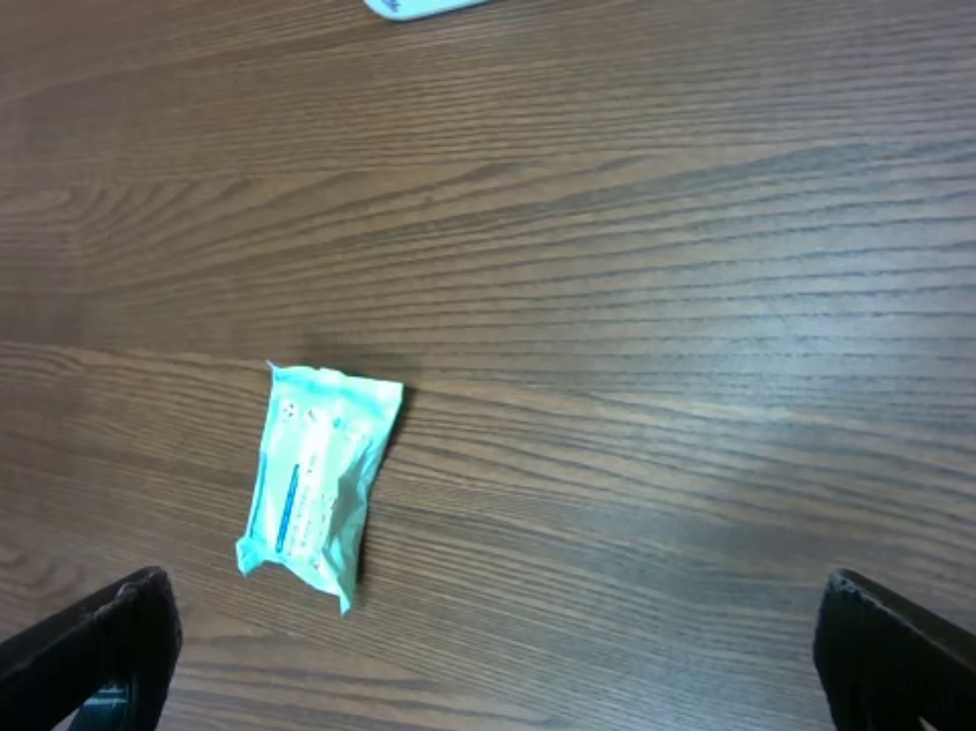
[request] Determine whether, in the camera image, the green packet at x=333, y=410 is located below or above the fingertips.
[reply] above
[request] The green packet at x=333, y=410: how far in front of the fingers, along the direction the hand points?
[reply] 25.0 cm
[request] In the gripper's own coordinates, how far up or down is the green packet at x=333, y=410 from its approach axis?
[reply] down 10.5 cm
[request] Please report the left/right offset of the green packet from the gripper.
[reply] left 9.0 cm
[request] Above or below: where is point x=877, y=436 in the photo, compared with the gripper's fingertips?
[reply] above
